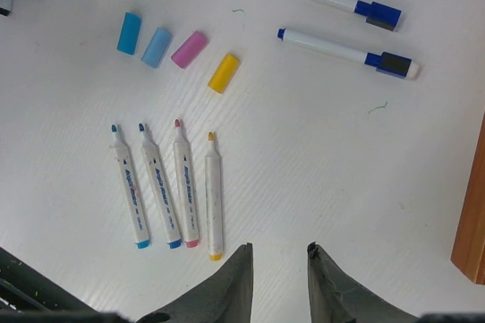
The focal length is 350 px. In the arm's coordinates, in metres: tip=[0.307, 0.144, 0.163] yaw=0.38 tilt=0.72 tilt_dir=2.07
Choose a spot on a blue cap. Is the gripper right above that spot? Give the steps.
Blue cap: pixel (160, 42)
Spot straight below the gripper: (299, 197)
Gap right in the image ≈ -0.112 m
Gap up in the image ≈ 0.126 m
Image right, in the arm's axes = (cos(yaw), sin(yaw)) = (cos(0.38), sin(0.38)) = (0.929, 0.371)
Image up, in the arm's axes = (-sin(yaw), cos(yaw)) = (-0.371, 0.929)
Move = gap right · image right + gap up · image up = -0.112 · (0.929, 0.371) + 0.126 · (-0.371, 0.929) = (-0.151, 0.076) m
Goal = tip + move = (0.307, 0.144) + (-0.151, 0.076) = (0.156, 0.220) m
Distance to move = √((-0.151)² + 0.076²) = 0.169 m
Lined up (within 0.02 m)? 0.169 ≥ 0.02, so no
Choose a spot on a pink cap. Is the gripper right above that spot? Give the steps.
Pink cap: pixel (196, 43)
Spot straight below the gripper: (299, 197)
Gap right in the image ≈ -0.083 m
Gap up in the image ≈ 0.124 m
Image right, in the arm's axes = (cos(yaw), sin(yaw)) = (cos(0.38), sin(0.38)) = (0.929, 0.371)
Image up, in the arm's axes = (-sin(yaw), cos(yaw)) = (-0.371, 0.929)
Move = gap right · image right + gap up · image up = -0.083 · (0.929, 0.371) + 0.124 · (-0.371, 0.929) = (-0.123, 0.084) m
Goal = tip + move = (0.307, 0.144) + (-0.123, 0.084) = (0.184, 0.228) m
Distance to move = √((-0.123)² + 0.084²) = 0.149 m
Lined up (within 0.02 m)? 0.149 ≥ 0.02, so no
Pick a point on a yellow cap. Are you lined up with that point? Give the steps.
Yellow cap: pixel (225, 72)
Spot straight below the gripper: (299, 197)
Gap right in the image ≈ -0.060 m
Gap up in the image ≈ 0.101 m
Image right, in the arm's axes = (cos(yaw), sin(yaw)) = (cos(0.38), sin(0.38)) = (0.929, 0.371)
Image up, in the arm's axes = (-sin(yaw), cos(yaw)) = (-0.371, 0.929)
Move = gap right · image right + gap up · image up = -0.060 · (0.929, 0.371) + 0.101 · (-0.371, 0.929) = (-0.093, 0.072) m
Goal = tip + move = (0.307, 0.144) + (-0.093, 0.072) = (0.214, 0.216) m
Distance to move = √((-0.093)² + 0.072²) = 0.118 m
Lined up (within 0.02 m)? 0.118 ≥ 0.02, so no
